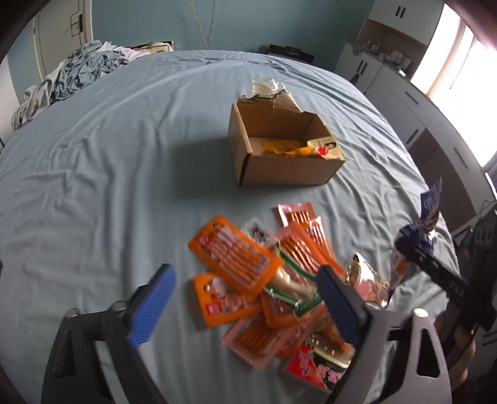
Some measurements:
Width-wise, the crinkled orange packet at (235,257) comes in at 63 mm.
Between the cardboard box at (259,118) and the blue bedsheet at (109,183), the distance is 294 mm.
